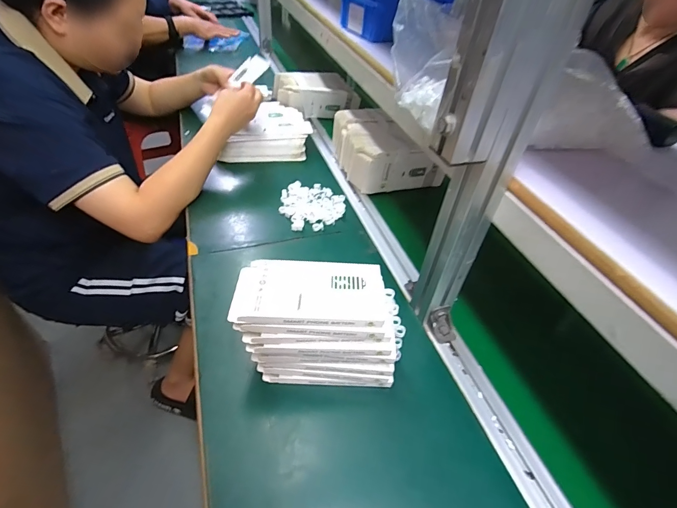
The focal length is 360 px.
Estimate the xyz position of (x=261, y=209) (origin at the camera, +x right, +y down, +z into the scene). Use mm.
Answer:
(-139, -80, 650)

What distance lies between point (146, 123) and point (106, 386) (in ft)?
3.304

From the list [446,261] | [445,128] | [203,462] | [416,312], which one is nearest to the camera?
[445,128]

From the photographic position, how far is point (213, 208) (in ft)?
2.094

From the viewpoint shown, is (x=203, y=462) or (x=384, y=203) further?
(x=384, y=203)

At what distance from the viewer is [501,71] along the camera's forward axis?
10.70 inches

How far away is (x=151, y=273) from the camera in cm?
83.1

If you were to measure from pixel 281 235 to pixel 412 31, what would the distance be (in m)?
0.353

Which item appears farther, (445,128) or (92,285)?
(92,285)

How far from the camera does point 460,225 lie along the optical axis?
0.381 metres

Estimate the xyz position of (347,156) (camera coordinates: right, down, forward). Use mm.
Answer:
(18, -193, 705)

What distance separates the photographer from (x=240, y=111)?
25.91 inches

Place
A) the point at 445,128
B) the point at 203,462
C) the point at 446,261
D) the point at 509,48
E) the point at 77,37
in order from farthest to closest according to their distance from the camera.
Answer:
the point at 77,37 > the point at 446,261 > the point at 203,462 > the point at 445,128 > the point at 509,48

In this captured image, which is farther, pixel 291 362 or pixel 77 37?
pixel 77 37

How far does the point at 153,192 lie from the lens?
1.967 ft

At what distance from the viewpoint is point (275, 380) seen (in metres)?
0.419

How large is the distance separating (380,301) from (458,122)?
180 millimetres

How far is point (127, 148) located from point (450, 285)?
2.664 feet

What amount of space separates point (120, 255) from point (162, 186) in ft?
0.898

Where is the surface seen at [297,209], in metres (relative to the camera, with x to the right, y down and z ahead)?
(-0.074, -0.081, 0.646)

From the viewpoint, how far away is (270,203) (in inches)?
26.11

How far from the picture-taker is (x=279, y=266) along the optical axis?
38.8cm

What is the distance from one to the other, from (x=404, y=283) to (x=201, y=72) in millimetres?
650
